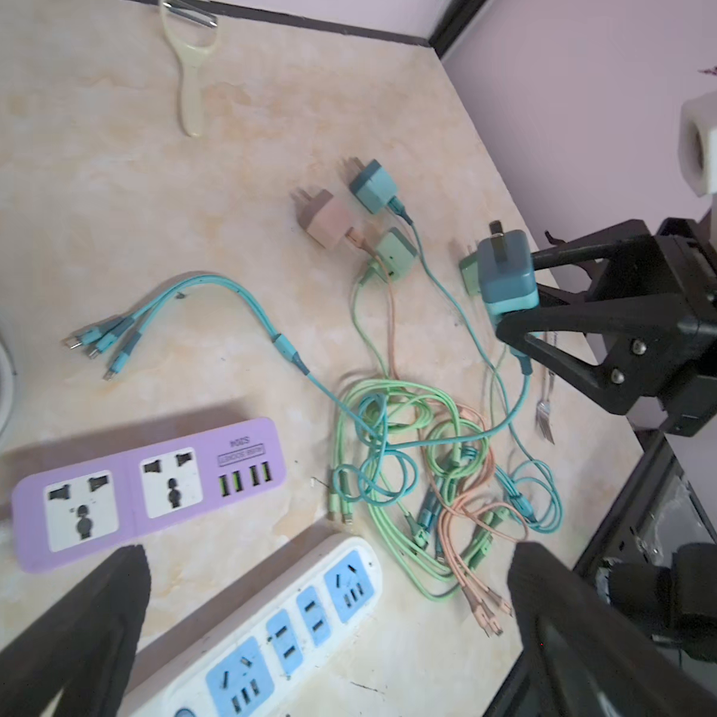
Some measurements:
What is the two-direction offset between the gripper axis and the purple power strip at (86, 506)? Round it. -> 0.14 m to the left, 0.09 m down
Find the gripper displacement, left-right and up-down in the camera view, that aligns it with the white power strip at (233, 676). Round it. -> 0.05 m to the left, 0.19 m down
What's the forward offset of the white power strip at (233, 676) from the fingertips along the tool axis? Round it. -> 0.07 m
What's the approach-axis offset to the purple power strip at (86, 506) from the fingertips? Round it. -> 0.11 m
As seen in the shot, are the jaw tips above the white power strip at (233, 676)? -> yes
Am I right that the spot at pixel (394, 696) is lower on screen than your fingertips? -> yes
